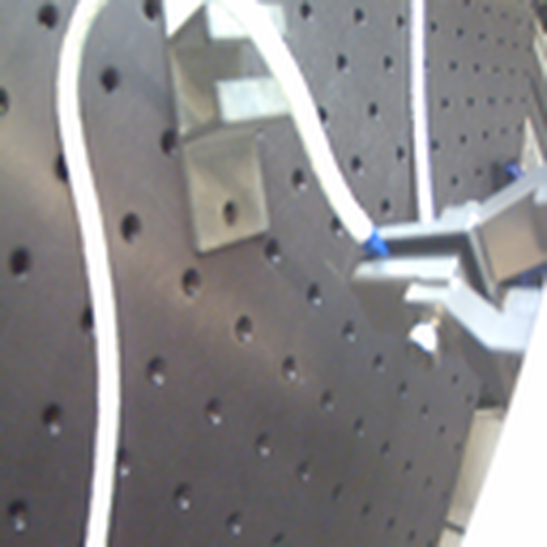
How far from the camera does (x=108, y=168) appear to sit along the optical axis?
0.416 ft

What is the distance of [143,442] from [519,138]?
0.326 meters

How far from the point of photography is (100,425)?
0.120 meters

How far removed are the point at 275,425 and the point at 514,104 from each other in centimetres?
28.4

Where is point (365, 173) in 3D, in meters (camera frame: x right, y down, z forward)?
(0.040, -0.035, 0.198)

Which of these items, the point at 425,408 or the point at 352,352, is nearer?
the point at 352,352

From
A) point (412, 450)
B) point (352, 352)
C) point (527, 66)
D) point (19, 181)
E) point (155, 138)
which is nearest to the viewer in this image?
point (19, 181)

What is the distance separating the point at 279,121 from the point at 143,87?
5.5cm

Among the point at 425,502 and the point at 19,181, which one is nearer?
the point at 19,181

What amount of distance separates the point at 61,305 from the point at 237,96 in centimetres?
6.7

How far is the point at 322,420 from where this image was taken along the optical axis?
0.600 ft

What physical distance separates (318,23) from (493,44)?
0.628 feet

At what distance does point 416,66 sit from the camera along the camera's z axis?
0.726 feet

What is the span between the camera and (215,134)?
13.3 cm

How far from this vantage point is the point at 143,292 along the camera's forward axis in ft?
0.441

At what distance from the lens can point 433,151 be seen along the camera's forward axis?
0.771ft

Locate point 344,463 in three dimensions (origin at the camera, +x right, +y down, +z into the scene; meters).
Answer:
(0.030, 0.062, 0.192)

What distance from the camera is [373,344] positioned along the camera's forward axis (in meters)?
0.203

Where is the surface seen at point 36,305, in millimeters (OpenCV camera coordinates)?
(-67, 6, 114)

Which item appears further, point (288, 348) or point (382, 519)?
point (382, 519)

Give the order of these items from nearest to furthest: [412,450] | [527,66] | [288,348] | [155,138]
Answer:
[155,138], [288,348], [412,450], [527,66]

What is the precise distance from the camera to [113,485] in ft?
0.417

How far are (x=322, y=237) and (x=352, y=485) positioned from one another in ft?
0.284
